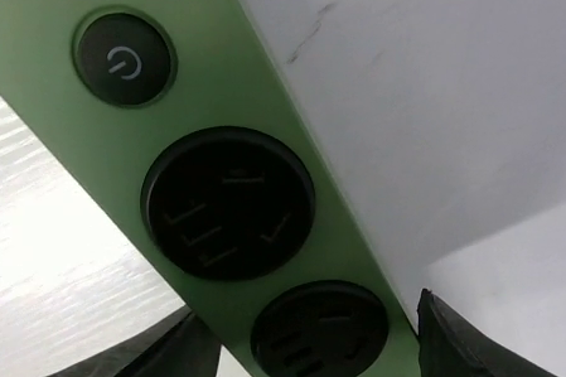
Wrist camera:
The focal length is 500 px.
If the picture stays fixed, which way must the frame move to put the power button seen at [125, 68] in the centre, left or right?
Answer: left
Would 'it's to the right of the power button seen at [125, 68]' be a correct hint for locating the green power strip in this photo?
Answer: no
For a narrow frame that holds only half the photo, right or left, which half should go in so the green power strip is included?
Answer: left
